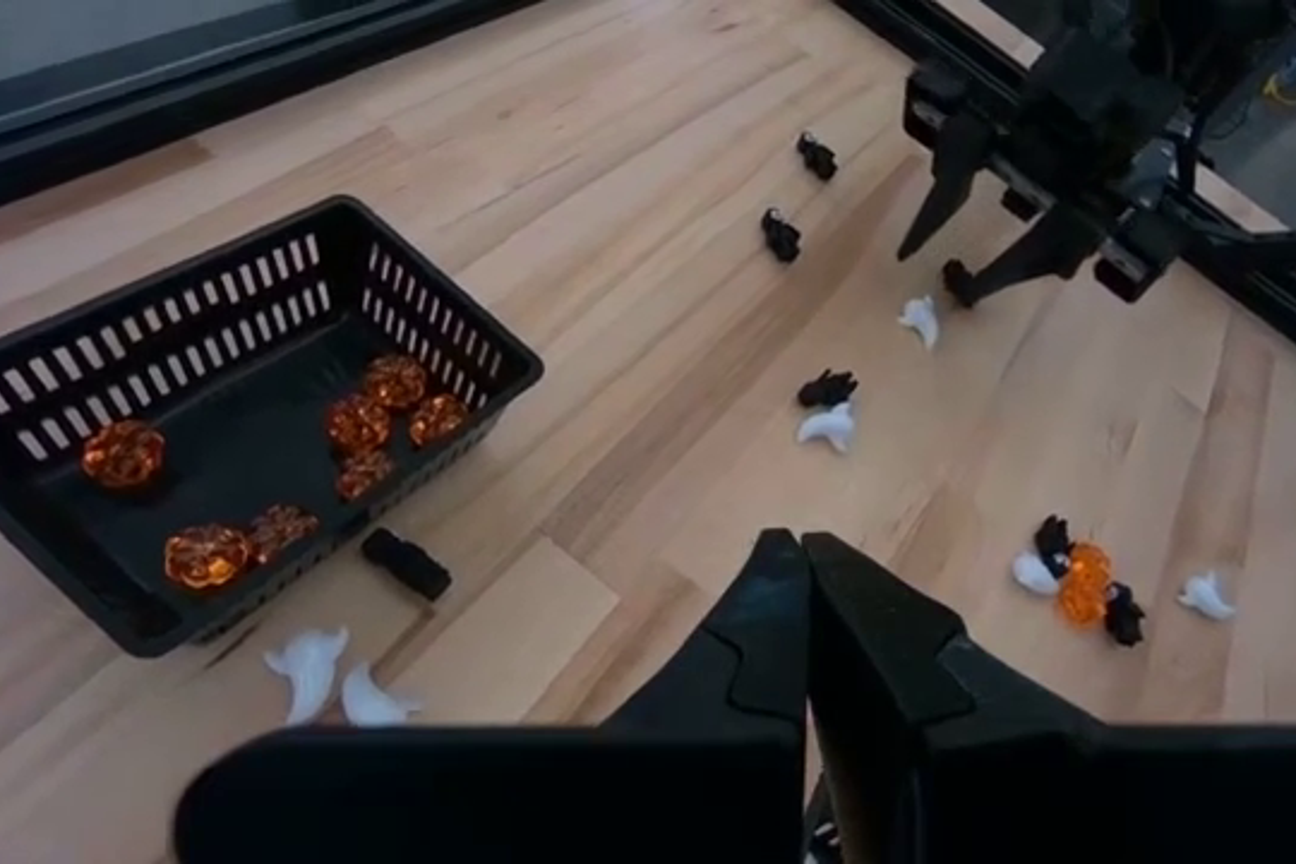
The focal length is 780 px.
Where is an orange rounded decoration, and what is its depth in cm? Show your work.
Position in the image: (126, 447)
Opposite edges: (123, 421), (123, 488)
Size in pixels = 488 - 421 = 67 px
Real size ~ 2.4 cm
Depth = focal length * real size / size in pixels = 780 * 2.4 / 67 = 27.9 cm
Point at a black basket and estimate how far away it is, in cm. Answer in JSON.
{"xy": [222, 349], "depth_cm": 29.6}
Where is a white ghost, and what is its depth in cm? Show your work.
Position in the image: (306, 658)
Opposite edges: (302, 635), (325, 701)
Size in pixels = sqrt((325 - 302)**2 + (701 - 635)**2) = 70 px
Real size ~ 2.4 cm
Depth = focal length * real size / size in pixels = 780 * 2.4 / 70 = 26.7 cm
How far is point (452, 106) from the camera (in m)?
0.430
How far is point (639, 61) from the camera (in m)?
0.516
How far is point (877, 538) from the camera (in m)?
0.379
